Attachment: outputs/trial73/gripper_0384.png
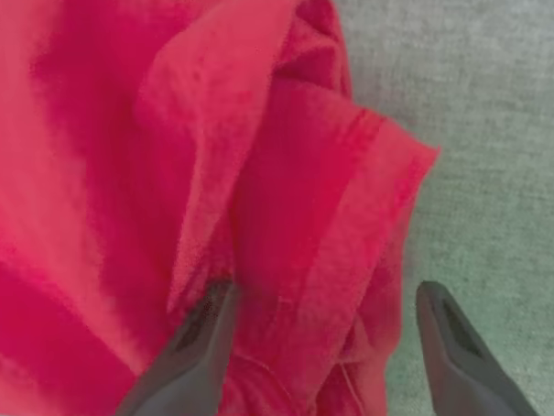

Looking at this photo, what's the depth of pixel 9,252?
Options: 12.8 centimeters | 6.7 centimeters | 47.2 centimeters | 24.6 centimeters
12.8 centimeters
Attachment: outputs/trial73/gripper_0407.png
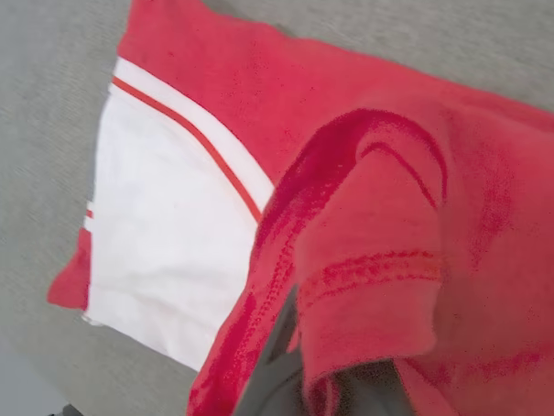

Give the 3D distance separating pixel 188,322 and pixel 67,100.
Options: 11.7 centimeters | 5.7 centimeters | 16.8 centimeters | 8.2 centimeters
16.8 centimeters
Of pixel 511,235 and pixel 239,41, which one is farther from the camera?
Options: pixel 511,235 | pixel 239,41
pixel 239,41
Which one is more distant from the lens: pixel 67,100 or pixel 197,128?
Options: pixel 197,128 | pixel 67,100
pixel 67,100
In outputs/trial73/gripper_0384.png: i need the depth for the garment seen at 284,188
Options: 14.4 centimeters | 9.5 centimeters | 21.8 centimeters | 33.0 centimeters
9.5 centimeters
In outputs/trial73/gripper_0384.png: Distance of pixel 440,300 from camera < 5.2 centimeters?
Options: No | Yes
No
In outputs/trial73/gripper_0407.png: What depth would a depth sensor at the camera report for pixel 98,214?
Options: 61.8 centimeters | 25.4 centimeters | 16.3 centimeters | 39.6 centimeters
25.4 centimeters
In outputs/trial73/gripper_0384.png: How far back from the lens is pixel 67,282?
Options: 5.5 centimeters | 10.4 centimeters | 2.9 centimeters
10.4 centimeters
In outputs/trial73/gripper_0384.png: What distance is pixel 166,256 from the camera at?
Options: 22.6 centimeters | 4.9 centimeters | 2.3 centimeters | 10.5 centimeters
10.5 centimeters
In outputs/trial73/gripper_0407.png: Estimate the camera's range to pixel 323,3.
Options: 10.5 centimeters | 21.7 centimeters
21.7 centimeters
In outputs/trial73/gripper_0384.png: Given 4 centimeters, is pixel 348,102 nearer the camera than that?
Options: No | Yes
No
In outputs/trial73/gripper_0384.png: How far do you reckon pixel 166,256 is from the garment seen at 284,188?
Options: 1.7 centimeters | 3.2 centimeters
3.2 centimeters
